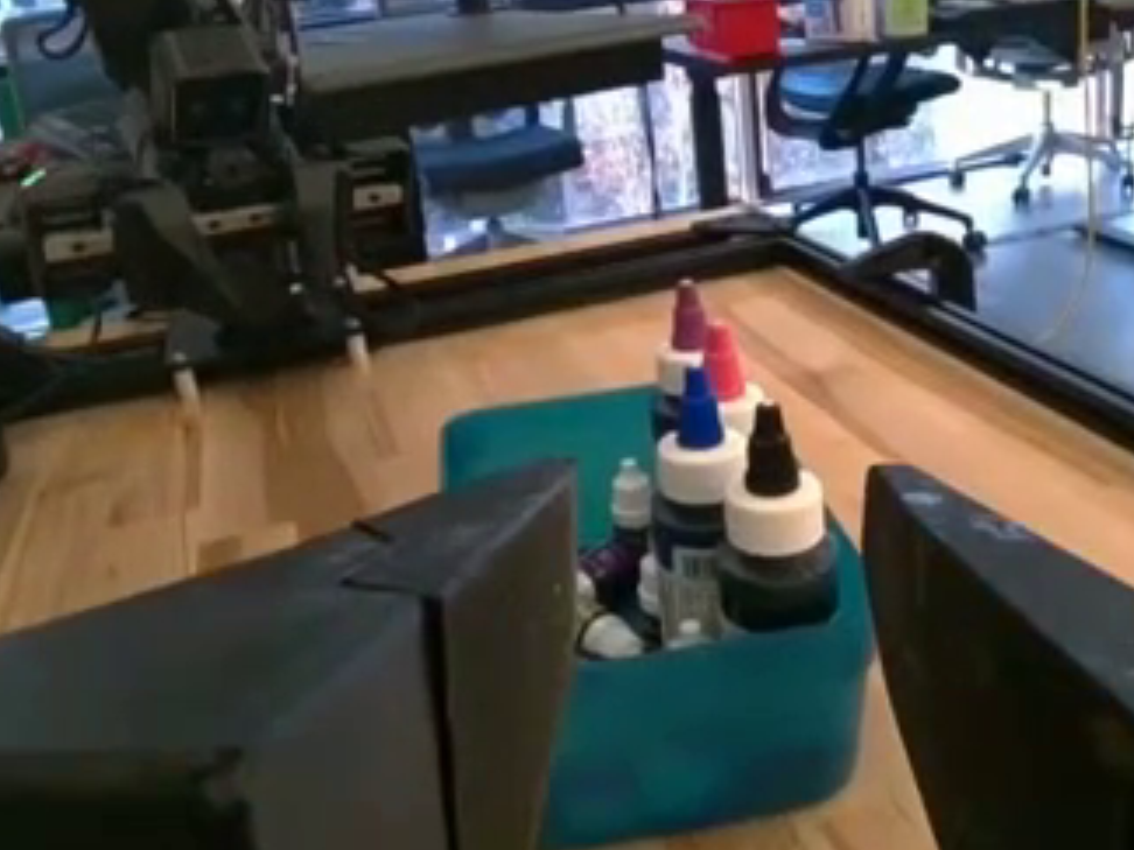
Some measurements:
**Quick one: in the image, is the teal box near column 712, row 732 down or up from the small bottle near column 782, row 557?**
down

**Does the small bottle near column 782, row 557 need moving right or left to be centred horizontally in the frame?**
left

**Does the small bottle near column 782, row 557 measure more than 0.49 inches in width? Yes or no?**
yes

